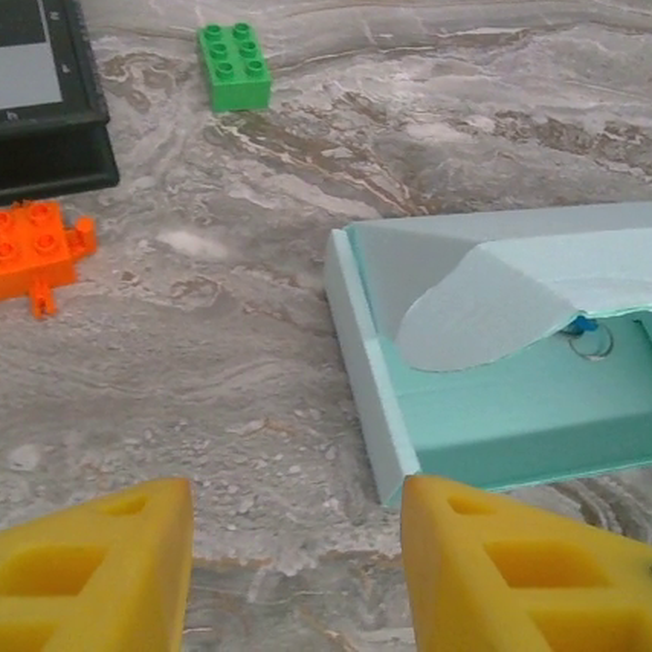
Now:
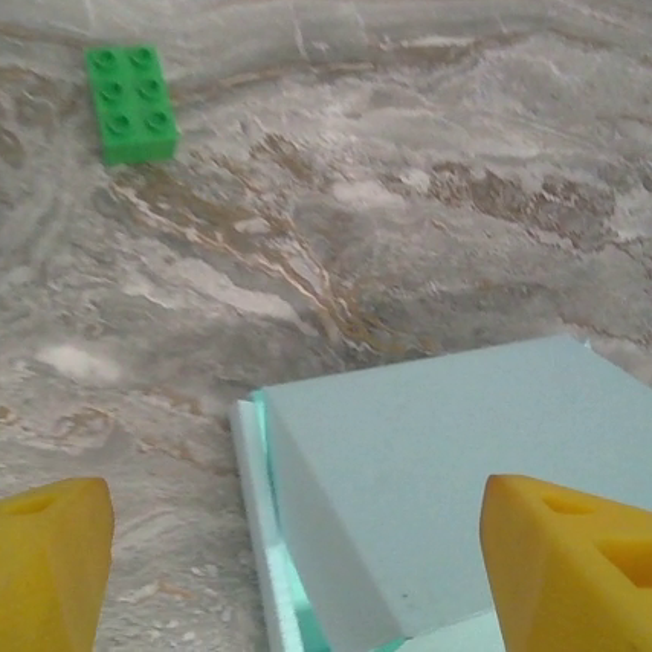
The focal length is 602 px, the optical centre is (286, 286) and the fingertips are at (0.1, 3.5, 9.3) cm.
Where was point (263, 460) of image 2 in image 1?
[357, 272]
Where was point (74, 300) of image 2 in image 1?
[188, 200]
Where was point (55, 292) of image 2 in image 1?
[173, 194]
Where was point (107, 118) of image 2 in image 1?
[215, 66]
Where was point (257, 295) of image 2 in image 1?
[344, 201]
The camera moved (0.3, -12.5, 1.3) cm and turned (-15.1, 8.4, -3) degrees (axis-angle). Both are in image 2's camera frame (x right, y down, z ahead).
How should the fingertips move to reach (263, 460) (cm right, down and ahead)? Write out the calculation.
Same point in image 1: (357, 272)
Lens distortion: small
With the camera's turn undone = (357, 272) rotated by (15.1, -8.4, 3) degrees = (274, 110)
Shift in y = 110 − 460 = -350 px
Pixels from centre = 110 − 286 = -176 px
Depth = (focal length × move down − pixels from centre × move ahead) ÷ shift = (602 × (-12.5) − (-176) × 1.3) ÷ (-350) = (-7525 − (-228.8)) ÷ (-350) = -7296.2 ÷ (-350) = 20.8 cm
Right of the camera = (x − centre x) × depth ÷ focal length = (263 − 286) × 20.8 ÷ 602 = -0.8 cm
Down from the camera = (y − centre y) × depth ÷ focal length = (460 − 286) × 20.8 ÷ 602 = 6.0 cm
Offset = (right, down, depth) − fingertips = (-0.8, 6.0, 20.8) − (0.1, 3.5, 9.3) = (-0.9, 2.5, 11.5) cm
Between the fingers? no
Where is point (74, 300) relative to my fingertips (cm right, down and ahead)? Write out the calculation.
Same point in image 1: (188, 200)
Lens distortion: small
With the camera's turn undone = (188, 200) rotated by (15.1, -8.4, 3) degrees = (92, 12)
Shift in y = 12 − 300 = -288 px
Pixels from centre = 12 − 286 = -274 px
Depth = (focal length × move down − pixels from centre × move ahead) ÷ shift = (602 × (-12.5) − (-274) × 1.3) ÷ (-288) = (-7525 − (-356.2)) ÷ (-288) = -7168.8 ÷ (-288) = 24.9 cm
Right of the camera = (x − centre x) × depth ÷ focal length = (74 − 286) × 24.9 ÷ 602 = -8.8 cm
Down from the camera = (y − centre y) × depth ÷ focal length = (300 − 286) × 24.9 ÷ 602 = 0.6 cm
Offset = (right, down, depth) − fingertips = (-8.8, 0.6, 24.9) − (0.1, 3.5, 9.3) = (-8.9, -2.9, 15.6) cm
Between the fingers? no
